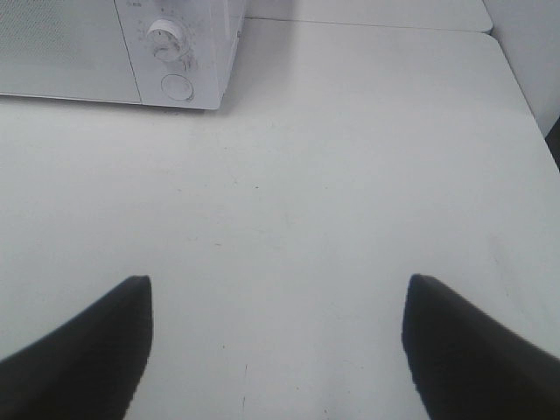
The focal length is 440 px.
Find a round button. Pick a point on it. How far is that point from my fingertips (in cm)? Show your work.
Where the fingertips would meet: at (280, 306), depth ≈ 12.0 cm
Round button: at (178, 87), depth ≈ 49.7 cm
Forward = object depth - fingertip depth = 49.7 - 12.0 = 37.7 cm
Right of the fingertips ≈ -11.6 cm
Down from the fingertips ≈ -15.1 cm
Straight-line distance = √(forward² + right² + down²) = √(37.7² + (-11.6)² + (-15.1)²) = 42.2 cm
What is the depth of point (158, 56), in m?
0.449
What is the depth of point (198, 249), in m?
0.414
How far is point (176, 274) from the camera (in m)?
0.397
